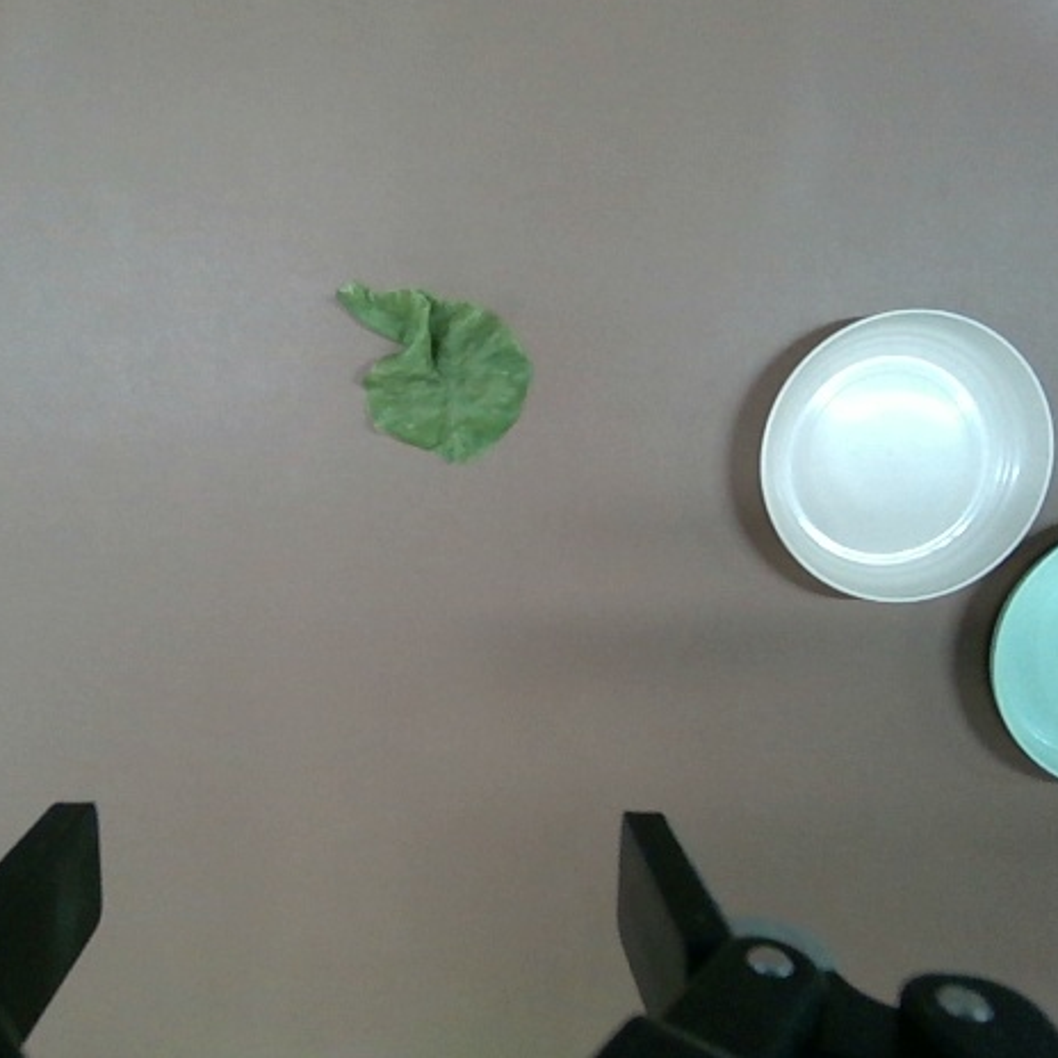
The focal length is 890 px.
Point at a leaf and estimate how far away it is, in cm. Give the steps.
Position in the image: (448, 395)
Edge pixels: (400, 439), (446, 301)
Span in the image = √((446 − 400)² + (439 − 301)²) = 145 px
True span ≈ 9.9 cm
Distance from the camera = focal length × true span ÷ span in the image = 890 × 9.9 ÷ 145 = 60.8 cm
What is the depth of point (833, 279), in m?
0.601
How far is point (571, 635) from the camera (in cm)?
63.3
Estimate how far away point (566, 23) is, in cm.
58.2
